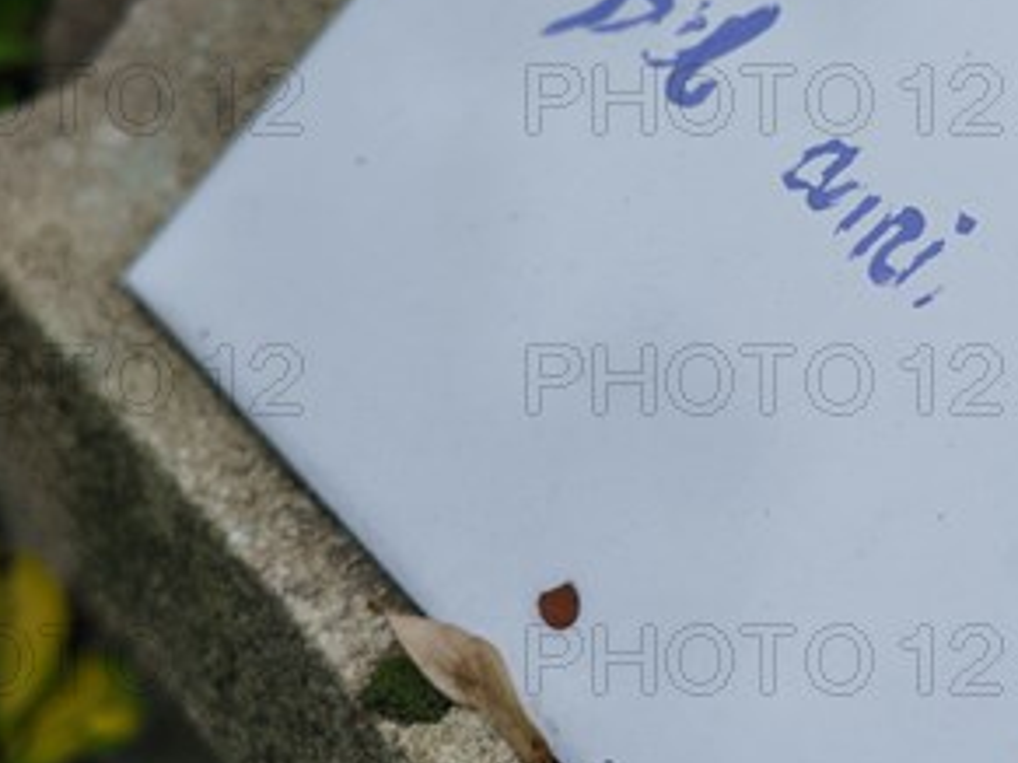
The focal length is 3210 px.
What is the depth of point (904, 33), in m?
0.405
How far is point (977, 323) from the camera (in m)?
0.392
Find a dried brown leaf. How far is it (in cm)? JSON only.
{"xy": [474, 680], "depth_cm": 40.6}
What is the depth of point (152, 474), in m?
0.432
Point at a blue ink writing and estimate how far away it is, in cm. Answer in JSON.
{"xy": [701, 85], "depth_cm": 41.4}
